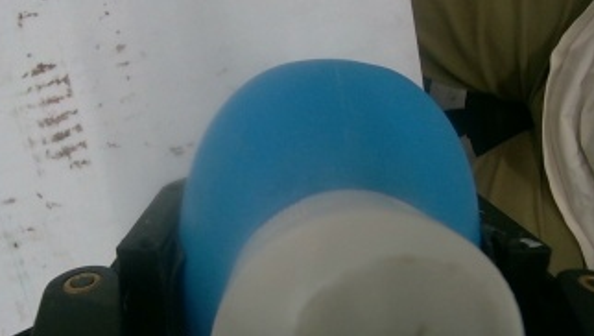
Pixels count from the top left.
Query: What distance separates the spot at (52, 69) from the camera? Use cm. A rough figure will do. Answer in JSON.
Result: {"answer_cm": 26}
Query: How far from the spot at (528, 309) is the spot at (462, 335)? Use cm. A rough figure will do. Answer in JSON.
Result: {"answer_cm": 3}
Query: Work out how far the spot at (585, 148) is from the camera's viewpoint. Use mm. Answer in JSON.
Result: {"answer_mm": 363}
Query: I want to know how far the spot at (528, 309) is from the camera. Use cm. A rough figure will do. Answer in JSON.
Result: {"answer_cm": 8}
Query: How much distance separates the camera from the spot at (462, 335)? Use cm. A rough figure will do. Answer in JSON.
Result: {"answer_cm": 6}
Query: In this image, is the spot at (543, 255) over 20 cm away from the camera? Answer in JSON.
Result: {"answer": false}
